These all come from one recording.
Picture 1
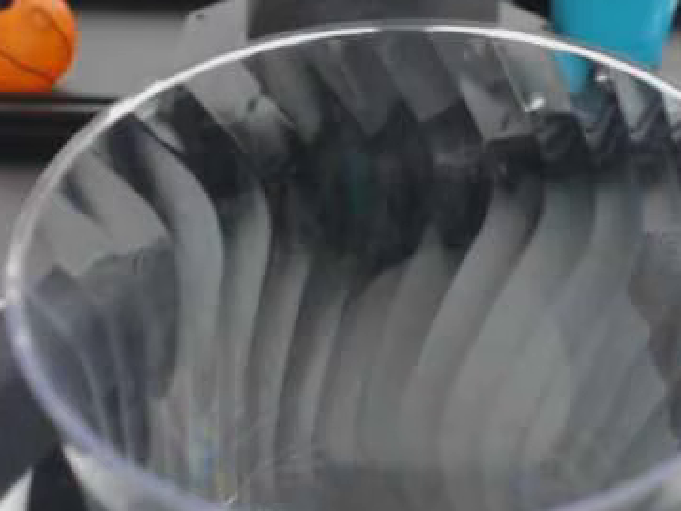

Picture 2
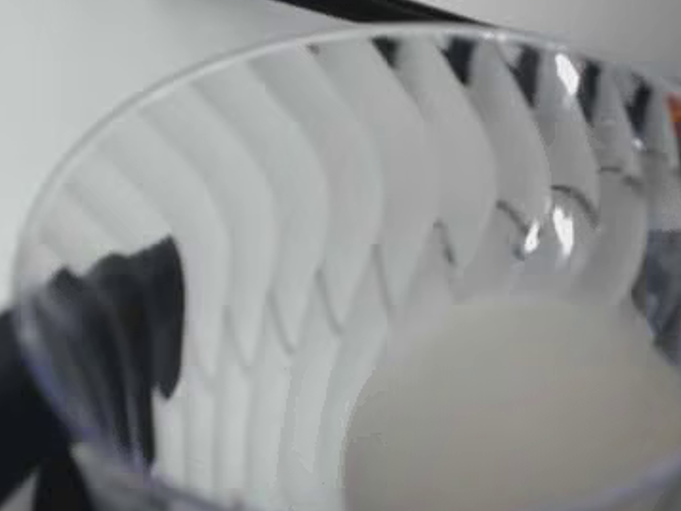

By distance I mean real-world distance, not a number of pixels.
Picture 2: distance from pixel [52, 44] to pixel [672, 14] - 43.5 centimeters
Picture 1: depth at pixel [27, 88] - 62.4 centimeters
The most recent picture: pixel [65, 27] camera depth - 79.8 centimeters
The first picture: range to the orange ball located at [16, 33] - 60.8 centimeters
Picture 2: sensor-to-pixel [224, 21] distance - 82.4 centimeters
